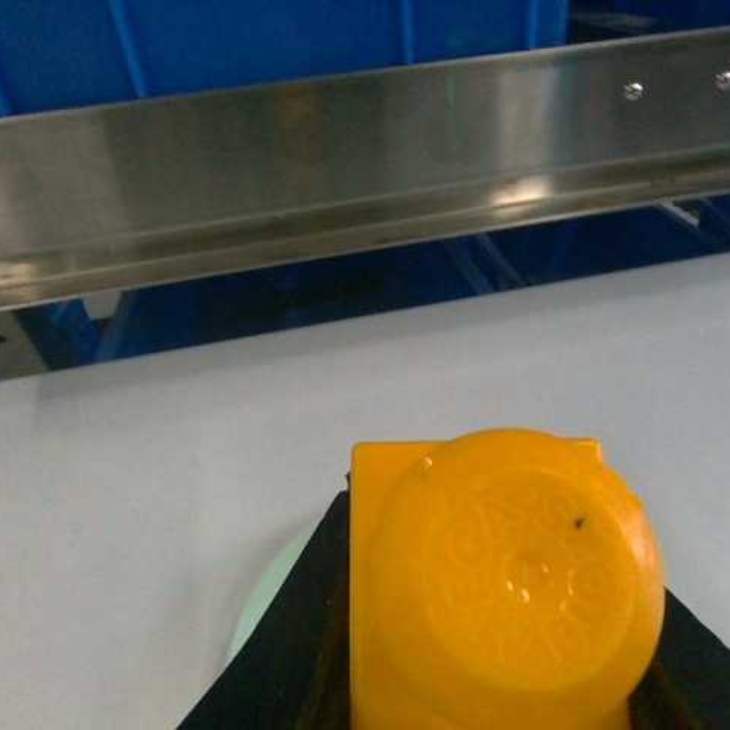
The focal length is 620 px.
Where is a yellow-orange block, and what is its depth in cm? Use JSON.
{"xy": [505, 586], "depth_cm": 5.9}
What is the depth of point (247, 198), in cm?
33.8
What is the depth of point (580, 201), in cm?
39.0
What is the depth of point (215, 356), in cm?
43.4
